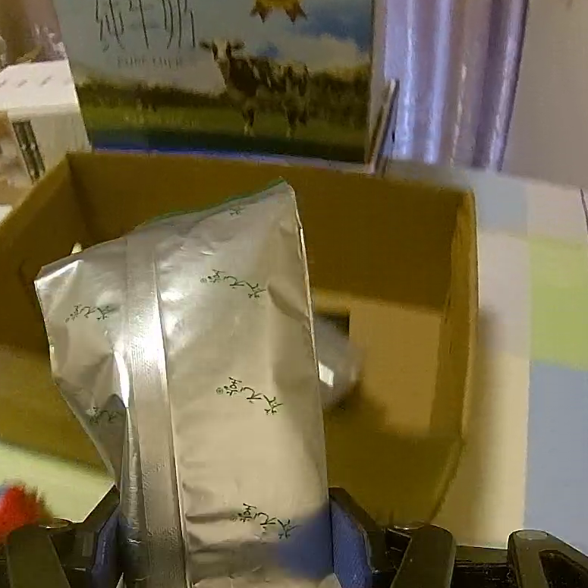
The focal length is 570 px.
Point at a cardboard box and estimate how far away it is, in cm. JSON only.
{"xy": [240, 35], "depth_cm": 39.8}
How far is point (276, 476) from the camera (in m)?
0.121
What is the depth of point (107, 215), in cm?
49.5
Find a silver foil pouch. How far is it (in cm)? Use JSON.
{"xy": [181, 329], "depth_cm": 12.7}
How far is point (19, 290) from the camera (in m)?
0.428
